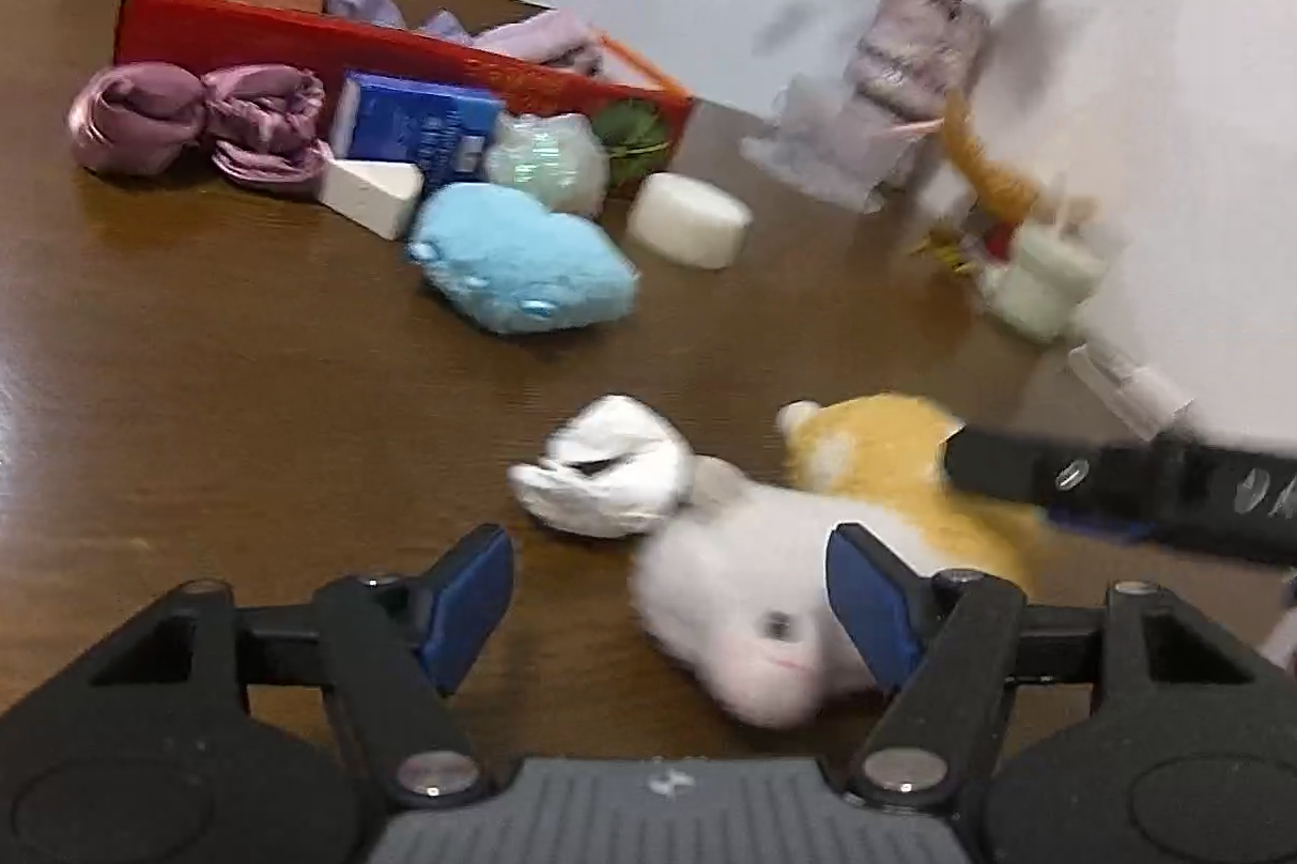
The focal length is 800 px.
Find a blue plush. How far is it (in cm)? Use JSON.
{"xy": [526, 270], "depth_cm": 28.9}
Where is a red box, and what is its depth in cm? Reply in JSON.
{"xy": [638, 110], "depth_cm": 44.7}
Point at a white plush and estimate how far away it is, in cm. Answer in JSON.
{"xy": [775, 636], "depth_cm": 16.0}
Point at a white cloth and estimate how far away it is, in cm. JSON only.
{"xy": [645, 462], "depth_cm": 24.2}
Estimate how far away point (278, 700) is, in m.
0.138
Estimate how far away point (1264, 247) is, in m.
0.576
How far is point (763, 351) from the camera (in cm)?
37.6
